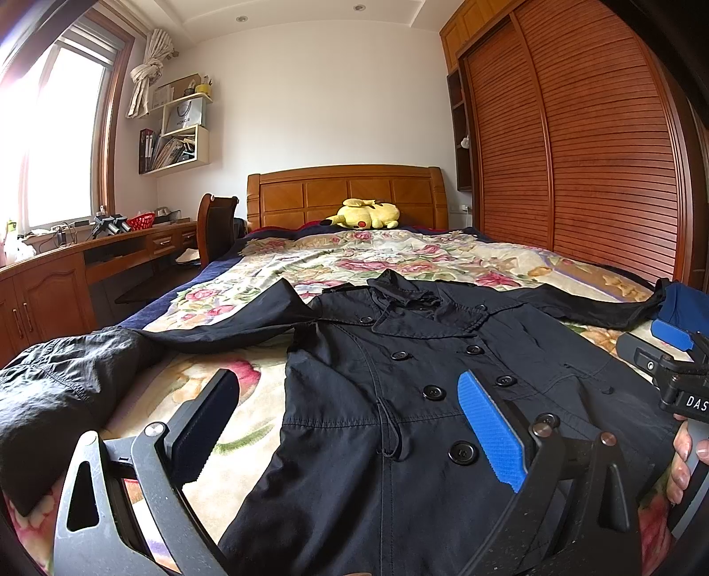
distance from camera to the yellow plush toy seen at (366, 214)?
1.66 m

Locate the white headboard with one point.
I can't tell, because I don't see any white headboard.

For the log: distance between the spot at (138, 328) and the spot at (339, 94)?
2.07 m

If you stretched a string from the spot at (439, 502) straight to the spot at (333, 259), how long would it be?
1.01 m

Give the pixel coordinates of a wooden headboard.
(346, 191)

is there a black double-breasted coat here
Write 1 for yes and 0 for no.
1

